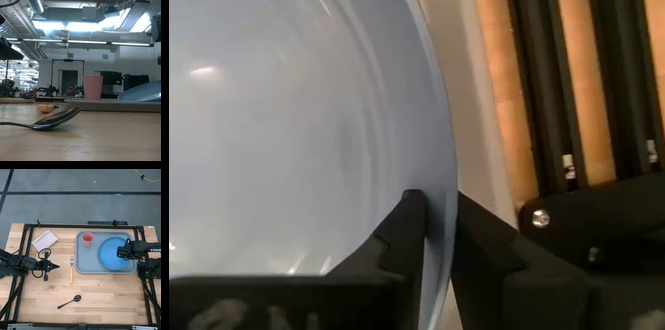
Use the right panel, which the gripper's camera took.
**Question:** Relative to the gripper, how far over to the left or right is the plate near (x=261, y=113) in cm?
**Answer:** left by 7.3 centimetres

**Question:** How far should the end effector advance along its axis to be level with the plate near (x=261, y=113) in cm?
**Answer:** 4.5 centimetres

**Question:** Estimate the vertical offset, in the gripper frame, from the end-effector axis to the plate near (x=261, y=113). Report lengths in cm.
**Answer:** up by 1.7 centimetres

